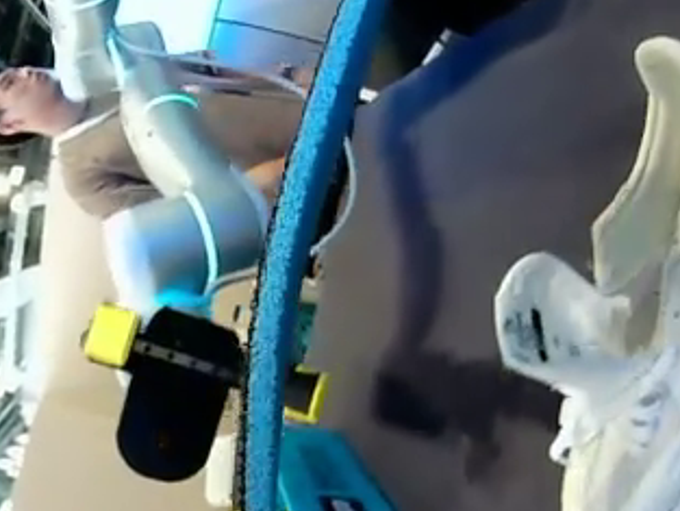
**Depth estimate for the spot at (381, 372), please.
a) 0.66 m
b) 0.31 m
c) 0.14 m
d) 1.40 m**
a

**What depth would a depth sensor at the camera report for the spot at (44, 503)?
a) 1.81 m
b) 3.82 m**
a

**Camera-to-spot at (92, 292) range?
a) 2.23 m
b) 1.41 m**
a

**Please compute the straight-line distance between the spot at (96, 262) and the spot at (66, 240).
a) 0.39 m
b) 0.21 m
c) 0.71 m
d) 0.11 m**
b

**Say which is nearer to the lens: the spot at (33, 494) or the spot at (403, 96).
a) the spot at (403, 96)
b) the spot at (33, 494)**
a

